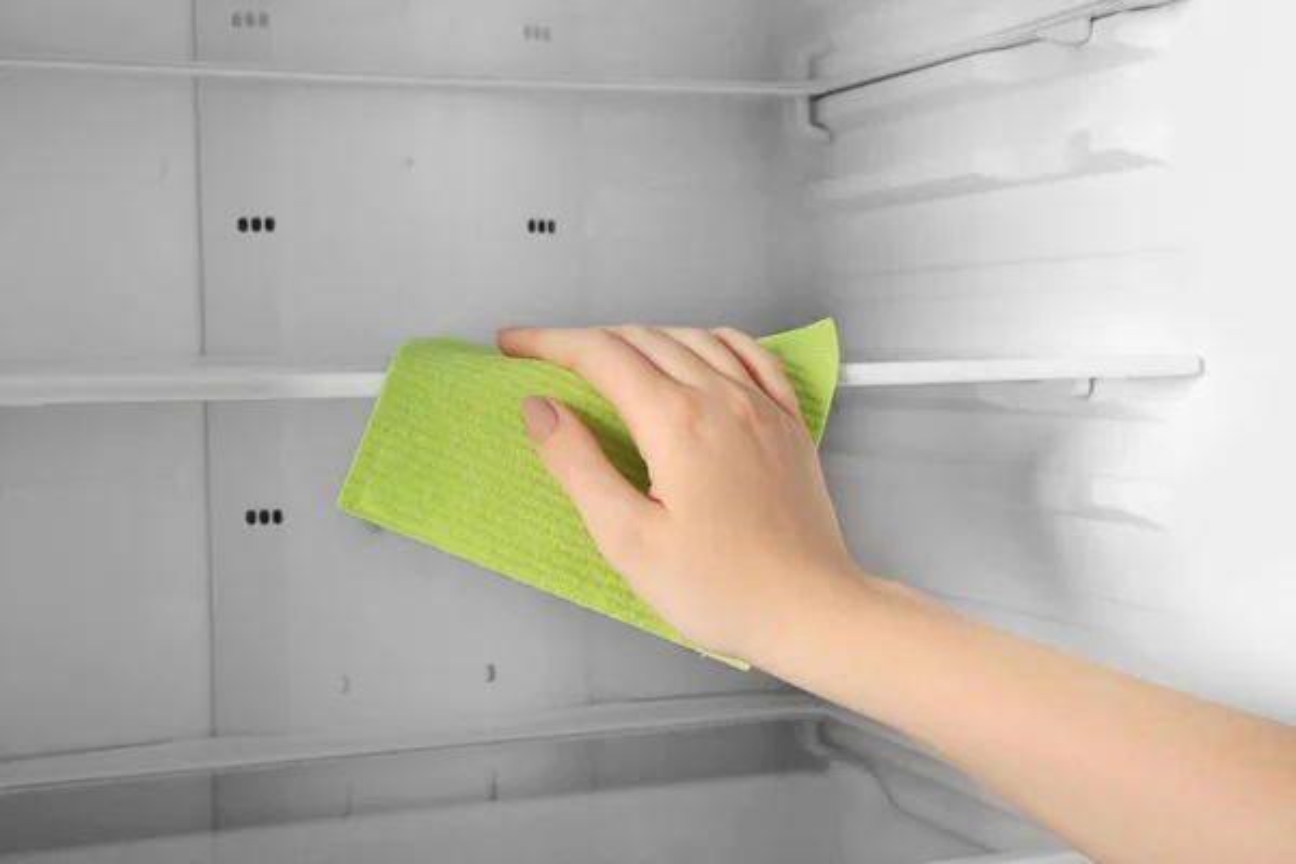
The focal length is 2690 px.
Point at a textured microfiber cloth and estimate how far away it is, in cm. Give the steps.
Location: (497, 471)
Edge pixels: (342, 489), (821, 433)
Span in pixels = √((821 − 342)² + (489 − 433)²) = 482 px
Physical span ≈ 18.5 cm
Depth = focal length × physical span ÷ span in pixels = 2690 × 18.5 ÷ 482 = 103.2 cm
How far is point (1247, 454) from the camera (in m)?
1.061
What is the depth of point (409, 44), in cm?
129.3
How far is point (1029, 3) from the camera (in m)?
1.153
